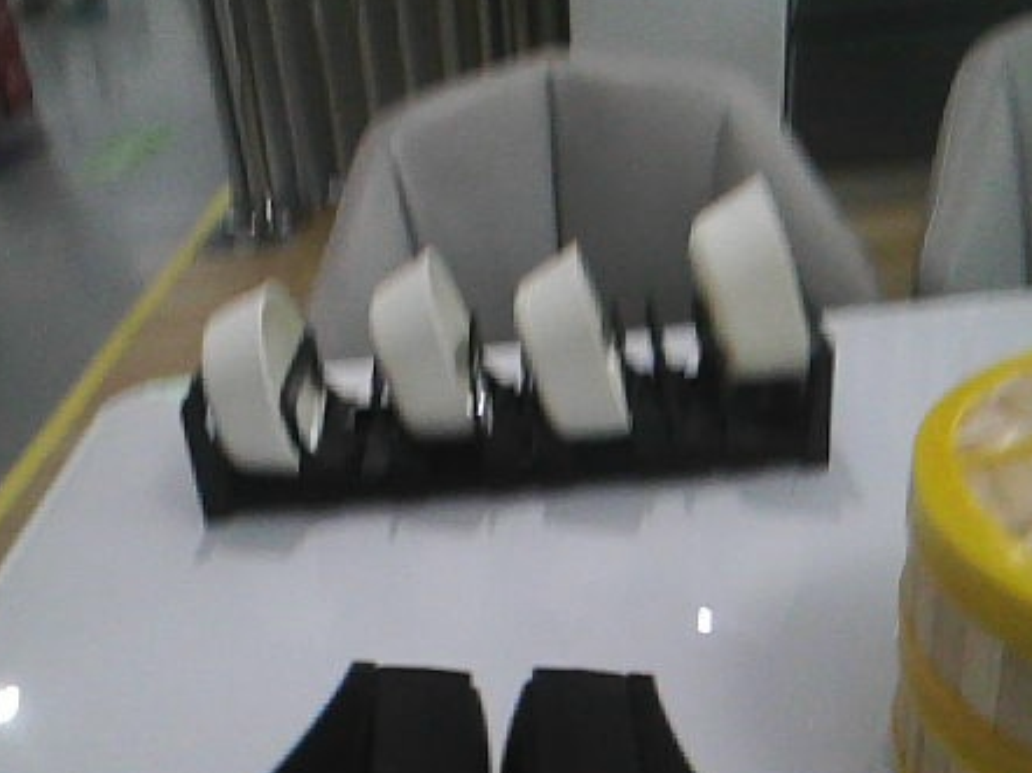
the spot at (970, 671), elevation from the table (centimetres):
9.3
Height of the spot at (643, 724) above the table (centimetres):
29.2
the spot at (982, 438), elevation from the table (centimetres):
15.1
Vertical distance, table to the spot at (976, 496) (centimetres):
14.6
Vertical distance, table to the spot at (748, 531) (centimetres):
0.0
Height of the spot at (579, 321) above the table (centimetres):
10.9
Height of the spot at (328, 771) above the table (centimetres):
29.9
